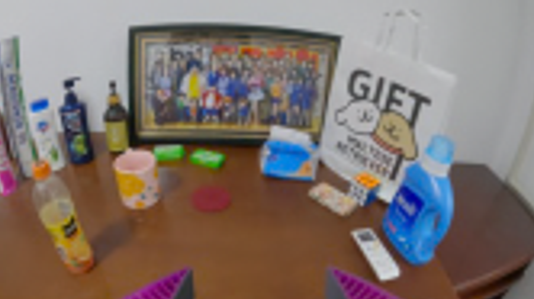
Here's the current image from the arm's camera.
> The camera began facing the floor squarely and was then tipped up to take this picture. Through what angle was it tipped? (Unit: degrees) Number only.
63
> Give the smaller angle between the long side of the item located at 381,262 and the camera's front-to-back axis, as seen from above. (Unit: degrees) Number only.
16
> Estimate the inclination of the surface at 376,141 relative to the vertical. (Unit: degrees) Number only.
3
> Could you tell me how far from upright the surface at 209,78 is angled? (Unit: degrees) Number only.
11
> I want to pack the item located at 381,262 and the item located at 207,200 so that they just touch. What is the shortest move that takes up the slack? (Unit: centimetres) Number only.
27
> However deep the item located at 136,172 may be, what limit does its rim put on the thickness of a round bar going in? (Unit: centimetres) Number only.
9
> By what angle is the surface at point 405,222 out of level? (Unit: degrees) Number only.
87
